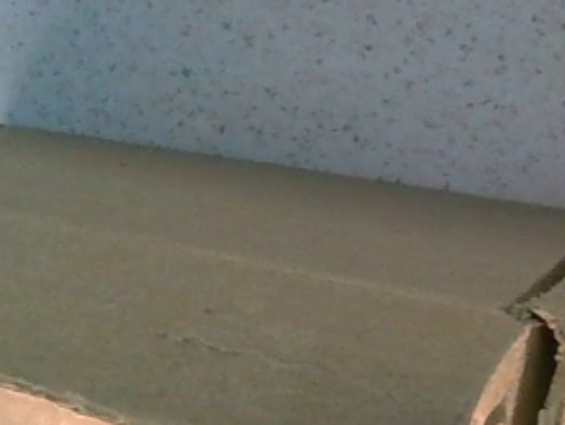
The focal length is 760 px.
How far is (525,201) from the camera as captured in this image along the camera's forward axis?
0.884ft

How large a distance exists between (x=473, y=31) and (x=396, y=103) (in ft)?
0.129

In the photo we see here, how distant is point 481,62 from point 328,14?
65 millimetres

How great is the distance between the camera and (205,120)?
1.080 feet

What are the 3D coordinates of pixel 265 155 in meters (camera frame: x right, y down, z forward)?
(-0.006, -0.023, 0.317)

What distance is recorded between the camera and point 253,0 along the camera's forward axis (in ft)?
1.042

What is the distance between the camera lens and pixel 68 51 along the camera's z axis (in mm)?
360

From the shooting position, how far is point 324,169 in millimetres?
305

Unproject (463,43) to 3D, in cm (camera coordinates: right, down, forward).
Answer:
(6.7, -6.3, 27.9)

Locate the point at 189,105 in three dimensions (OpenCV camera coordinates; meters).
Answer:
(-0.038, -0.045, 0.332)

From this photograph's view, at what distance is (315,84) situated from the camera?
0.306m

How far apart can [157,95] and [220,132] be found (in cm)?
3.5

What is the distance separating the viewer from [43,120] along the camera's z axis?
0.367 m

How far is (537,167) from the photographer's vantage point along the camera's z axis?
10.51 inches

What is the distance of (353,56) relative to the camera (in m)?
0.298

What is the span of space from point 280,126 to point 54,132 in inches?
4.33

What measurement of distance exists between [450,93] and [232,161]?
0.304 ft
